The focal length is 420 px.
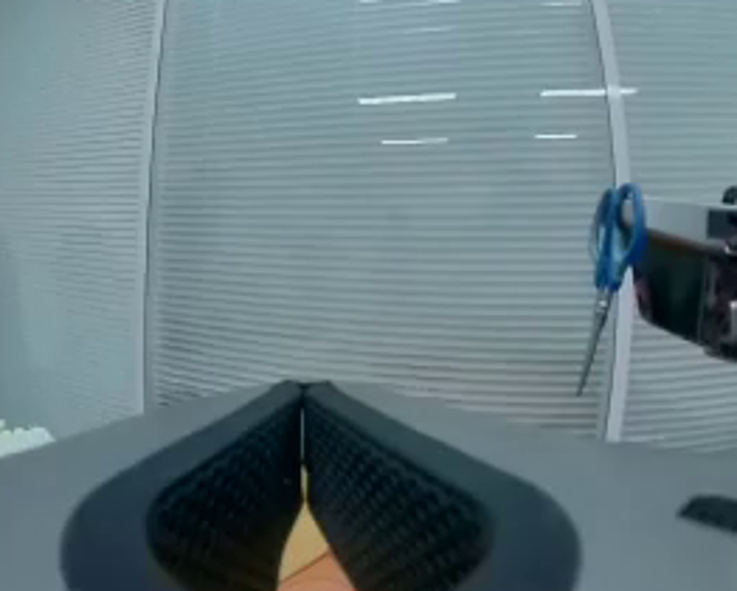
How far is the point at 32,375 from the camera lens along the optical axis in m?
1.115

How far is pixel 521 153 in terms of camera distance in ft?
2.793

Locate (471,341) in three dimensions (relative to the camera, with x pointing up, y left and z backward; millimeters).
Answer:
(-100, -214, -920)

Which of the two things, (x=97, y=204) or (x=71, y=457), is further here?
(x=97, y=204)

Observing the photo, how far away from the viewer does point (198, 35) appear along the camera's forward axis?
0.897 m

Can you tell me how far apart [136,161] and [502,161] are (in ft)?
2.944

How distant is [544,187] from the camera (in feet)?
2.806

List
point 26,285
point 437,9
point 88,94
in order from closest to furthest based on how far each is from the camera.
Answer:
1. point 437,9
2. point 88,94
3. point 26,285

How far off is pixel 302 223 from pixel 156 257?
40.2 centimetres

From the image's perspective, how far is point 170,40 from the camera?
90.8 cm

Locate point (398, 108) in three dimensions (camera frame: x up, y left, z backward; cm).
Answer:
(40.1, -7.5, -86.9)

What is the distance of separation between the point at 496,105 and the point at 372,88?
27.3 cm

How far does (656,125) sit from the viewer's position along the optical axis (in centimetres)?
80.0

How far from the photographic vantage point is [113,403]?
106.6 centimetres

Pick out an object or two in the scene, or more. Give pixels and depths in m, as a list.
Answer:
- scissors (614, 251): 0.304 m

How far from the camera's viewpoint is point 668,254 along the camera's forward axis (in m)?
0.295

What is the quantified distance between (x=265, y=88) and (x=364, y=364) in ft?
2.224
